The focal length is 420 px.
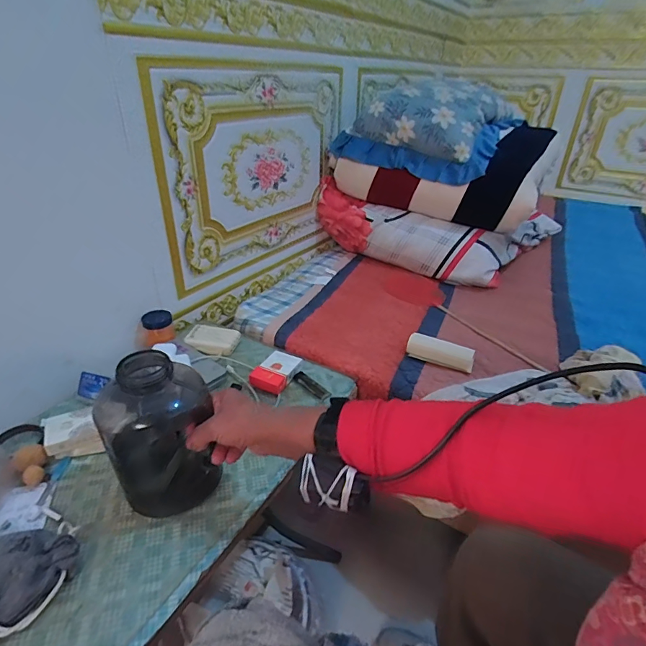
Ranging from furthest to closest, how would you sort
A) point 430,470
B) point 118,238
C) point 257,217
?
point 257,217 > point 118,238 > point 430,470

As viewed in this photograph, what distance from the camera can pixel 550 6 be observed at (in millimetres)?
1752

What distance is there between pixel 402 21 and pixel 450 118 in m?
0.602

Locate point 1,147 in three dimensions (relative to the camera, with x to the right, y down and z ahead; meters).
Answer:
(-0.488, -0.266, 0.631)

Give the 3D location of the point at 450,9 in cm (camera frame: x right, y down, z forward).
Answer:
(52.1, -128.4, 170.6)

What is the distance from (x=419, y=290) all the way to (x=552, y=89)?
1.399 meters

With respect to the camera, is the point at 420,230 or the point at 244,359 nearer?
the point at 244,359

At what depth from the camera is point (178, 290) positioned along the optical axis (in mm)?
867

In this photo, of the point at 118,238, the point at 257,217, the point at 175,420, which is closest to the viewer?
the point at 175,420

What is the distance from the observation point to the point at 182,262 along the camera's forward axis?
2.842 feet

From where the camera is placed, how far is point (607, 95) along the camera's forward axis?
168.0 centimetres

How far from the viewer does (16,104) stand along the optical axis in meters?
0.611

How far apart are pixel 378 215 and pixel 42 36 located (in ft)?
2.690

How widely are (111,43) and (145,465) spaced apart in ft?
2.017

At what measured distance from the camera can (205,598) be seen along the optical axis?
2.259 ft

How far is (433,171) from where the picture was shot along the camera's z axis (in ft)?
3.499

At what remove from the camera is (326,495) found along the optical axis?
0.379 m

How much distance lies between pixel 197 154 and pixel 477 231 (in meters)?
0.716

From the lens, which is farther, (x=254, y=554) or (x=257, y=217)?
(x=257, y=217)

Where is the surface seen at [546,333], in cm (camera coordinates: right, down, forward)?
(50.7, 2.4, 94.3)

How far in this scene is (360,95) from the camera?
1278mm

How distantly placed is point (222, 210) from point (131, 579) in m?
0.708

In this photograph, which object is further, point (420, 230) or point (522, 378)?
point (420, 230)
